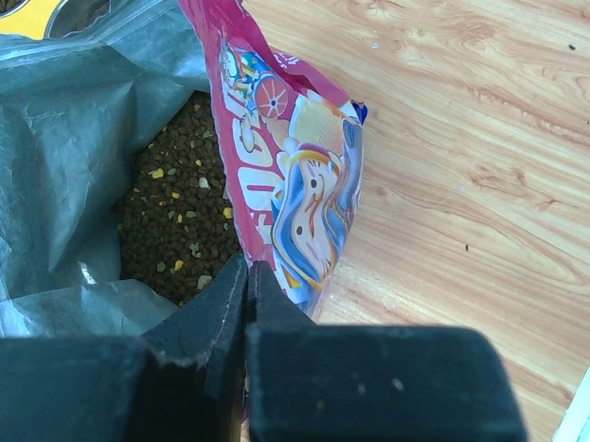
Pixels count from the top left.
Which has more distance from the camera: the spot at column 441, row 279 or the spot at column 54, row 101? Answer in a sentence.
It would be the spot at column 441, row 279.
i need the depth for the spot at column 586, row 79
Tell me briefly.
42.9 cm.
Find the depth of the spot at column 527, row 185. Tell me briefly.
43.4 cm from the camera.
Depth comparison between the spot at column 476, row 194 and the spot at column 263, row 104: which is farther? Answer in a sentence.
That would be the spot at column 476, row 194.
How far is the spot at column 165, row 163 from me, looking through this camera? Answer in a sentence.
Its depth is about 34.9 cm.
